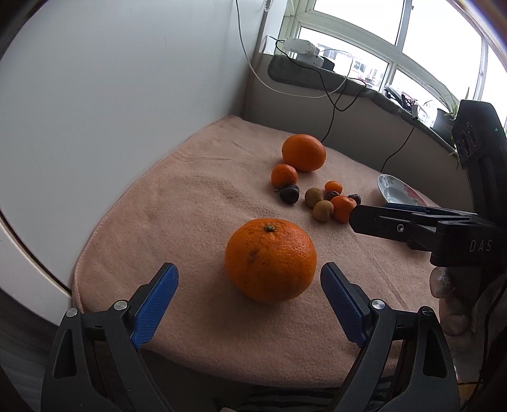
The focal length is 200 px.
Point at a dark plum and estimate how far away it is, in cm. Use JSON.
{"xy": [289, 194], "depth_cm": 24.3}
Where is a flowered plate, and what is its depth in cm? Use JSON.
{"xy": [395, 192], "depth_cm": 33.2}
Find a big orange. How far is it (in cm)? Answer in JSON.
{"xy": [270, 259], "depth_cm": 12.4}
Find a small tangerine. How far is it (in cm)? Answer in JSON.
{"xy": [284, 175], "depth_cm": 25.6}
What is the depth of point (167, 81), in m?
0.187
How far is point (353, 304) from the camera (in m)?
0.069
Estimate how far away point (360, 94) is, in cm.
42.3
